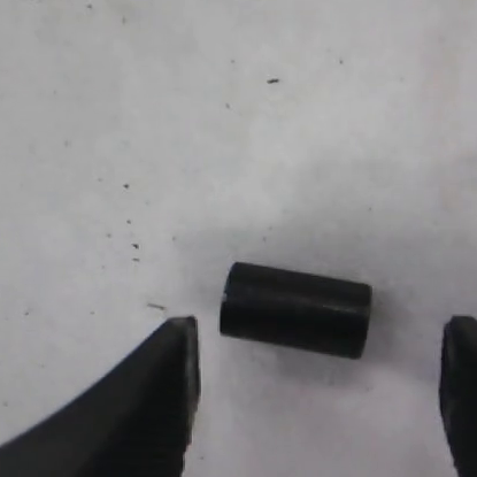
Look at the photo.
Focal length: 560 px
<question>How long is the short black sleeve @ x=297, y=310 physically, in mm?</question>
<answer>35 mm.</answer>
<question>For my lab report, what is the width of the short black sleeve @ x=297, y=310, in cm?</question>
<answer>The short black sleeve @ x=297, y=310: about 1.8 cm.</answer>
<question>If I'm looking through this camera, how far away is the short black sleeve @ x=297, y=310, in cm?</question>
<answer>I'd estimate 13.3 cm.</answer>
